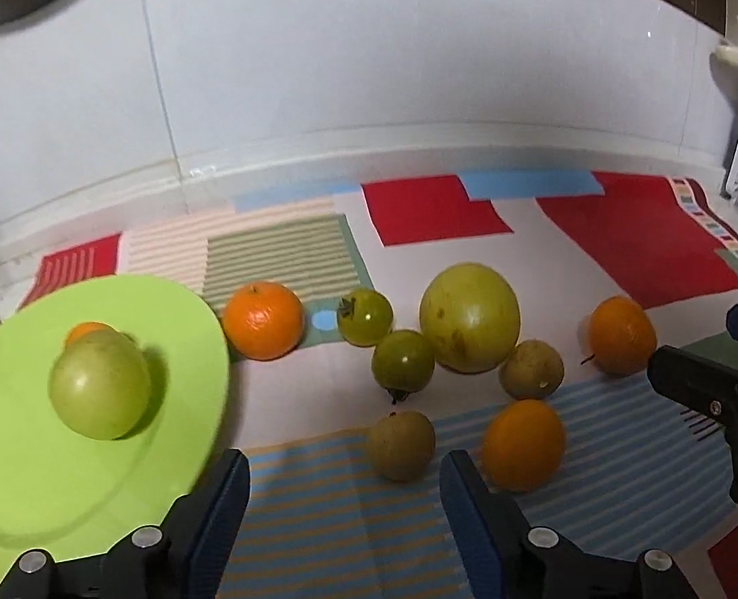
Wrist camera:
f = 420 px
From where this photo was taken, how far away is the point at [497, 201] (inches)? around 13.4 inches
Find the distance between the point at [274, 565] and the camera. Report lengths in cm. around 12.3 centimetres
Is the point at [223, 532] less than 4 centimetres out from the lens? no
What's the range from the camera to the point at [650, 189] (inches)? around 14.7 inches
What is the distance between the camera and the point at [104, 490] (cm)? around 13.9 centimetres
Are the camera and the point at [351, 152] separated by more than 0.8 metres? no
